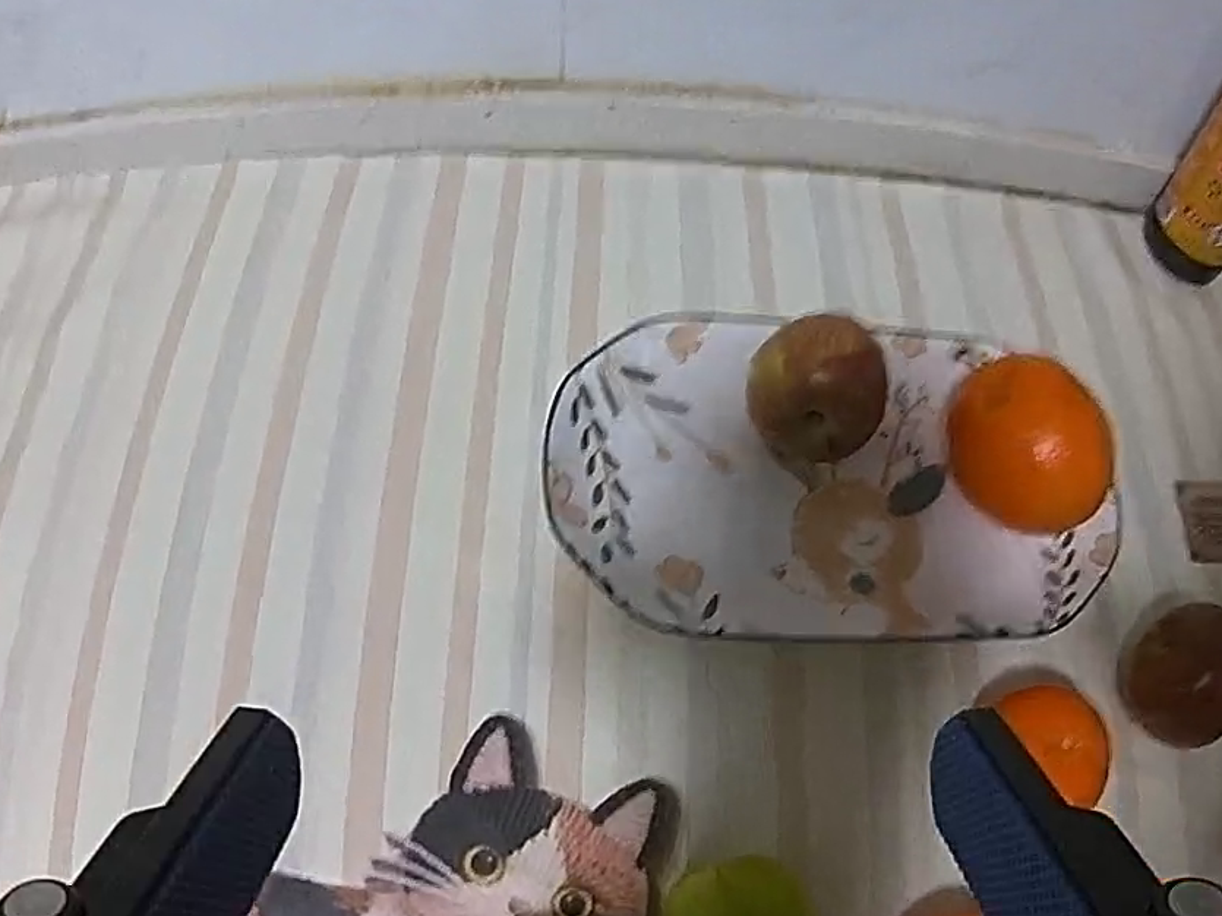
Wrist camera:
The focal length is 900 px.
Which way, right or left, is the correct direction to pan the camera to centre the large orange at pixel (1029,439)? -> right
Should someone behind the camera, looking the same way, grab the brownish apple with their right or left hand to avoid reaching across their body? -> right
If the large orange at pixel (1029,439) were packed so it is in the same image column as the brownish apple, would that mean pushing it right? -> no
